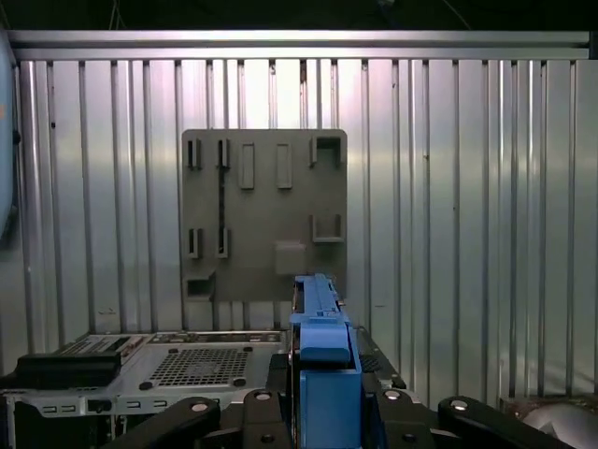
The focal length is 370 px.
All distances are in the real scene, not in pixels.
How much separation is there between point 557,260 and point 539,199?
8.7 cm

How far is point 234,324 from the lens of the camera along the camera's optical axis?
48.4 centimetres

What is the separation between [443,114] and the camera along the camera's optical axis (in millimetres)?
486

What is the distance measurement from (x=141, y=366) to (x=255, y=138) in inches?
11.31

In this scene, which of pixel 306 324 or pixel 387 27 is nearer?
pixel 306 324

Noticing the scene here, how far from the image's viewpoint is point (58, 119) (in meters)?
0.465

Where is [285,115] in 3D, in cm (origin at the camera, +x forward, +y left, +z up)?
(47.7, 1.4, 14.6)

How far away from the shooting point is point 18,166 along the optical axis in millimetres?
464

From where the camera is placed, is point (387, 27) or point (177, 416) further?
point (387, 27)

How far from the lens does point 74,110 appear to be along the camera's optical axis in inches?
18.31

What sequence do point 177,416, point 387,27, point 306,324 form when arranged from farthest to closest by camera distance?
1. point 387,27
2. point 306,324
3. point 177,416

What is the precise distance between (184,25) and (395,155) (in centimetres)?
110.0

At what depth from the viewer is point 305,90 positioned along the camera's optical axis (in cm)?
48.2

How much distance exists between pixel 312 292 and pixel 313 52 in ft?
1.215

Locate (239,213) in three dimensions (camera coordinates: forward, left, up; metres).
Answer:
(0.470, 0.072, 0.019)

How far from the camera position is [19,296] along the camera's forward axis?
1.550 ft

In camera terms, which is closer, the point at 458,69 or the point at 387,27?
the point at 458,69

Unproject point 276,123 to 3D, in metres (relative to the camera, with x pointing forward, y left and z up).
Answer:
(0.479, 0.027, 0.136)

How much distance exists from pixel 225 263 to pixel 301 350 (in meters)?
0.356

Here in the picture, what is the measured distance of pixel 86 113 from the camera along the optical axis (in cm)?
47.0

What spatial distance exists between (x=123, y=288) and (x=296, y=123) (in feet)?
1.011

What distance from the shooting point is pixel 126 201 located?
1.549ft

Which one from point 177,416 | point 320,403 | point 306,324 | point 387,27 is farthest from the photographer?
point 387,27
